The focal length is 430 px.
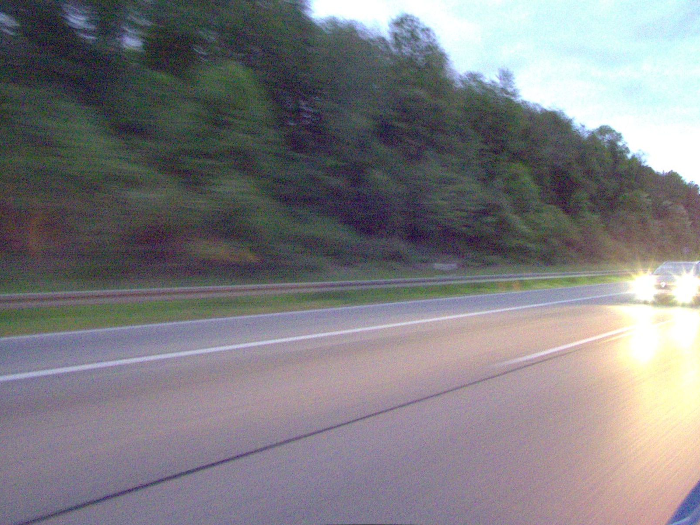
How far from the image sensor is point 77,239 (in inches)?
714

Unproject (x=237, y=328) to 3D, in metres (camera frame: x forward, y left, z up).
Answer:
(9.67, 2.46, -1.39)

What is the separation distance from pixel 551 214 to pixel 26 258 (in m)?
42.3

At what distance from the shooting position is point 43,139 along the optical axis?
66.8 feet

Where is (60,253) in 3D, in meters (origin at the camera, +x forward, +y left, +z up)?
(18.43, 11.85, 0.37)

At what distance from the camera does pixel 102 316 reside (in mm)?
10566

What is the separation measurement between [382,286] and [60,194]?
15569 millimetres

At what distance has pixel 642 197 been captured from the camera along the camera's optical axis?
6491cm

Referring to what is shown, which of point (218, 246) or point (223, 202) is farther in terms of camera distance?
point (223, 202)

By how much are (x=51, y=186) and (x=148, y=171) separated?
3.91m

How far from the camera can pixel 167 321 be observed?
35.9 feet

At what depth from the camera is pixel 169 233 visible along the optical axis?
20237 mm

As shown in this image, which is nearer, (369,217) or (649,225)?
(369,217)

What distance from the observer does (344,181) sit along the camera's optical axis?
103 feet

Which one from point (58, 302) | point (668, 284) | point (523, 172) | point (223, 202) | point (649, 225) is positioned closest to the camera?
point (58, 302)

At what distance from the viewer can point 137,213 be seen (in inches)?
773

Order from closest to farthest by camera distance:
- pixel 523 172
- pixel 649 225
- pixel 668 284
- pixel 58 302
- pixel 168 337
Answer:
pixel 168 337 → pixel 58 302 → pixel 668 284 → pixel 523 172 → pixel 649 225

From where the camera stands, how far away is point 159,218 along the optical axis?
61.3ft

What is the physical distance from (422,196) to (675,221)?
61271 millimetres

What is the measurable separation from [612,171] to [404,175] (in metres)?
55.1

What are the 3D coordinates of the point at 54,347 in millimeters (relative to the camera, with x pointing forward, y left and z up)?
(7710, 5035, -1399)

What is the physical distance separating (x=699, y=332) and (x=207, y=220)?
64.4 feet

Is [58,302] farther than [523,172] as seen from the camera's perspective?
No
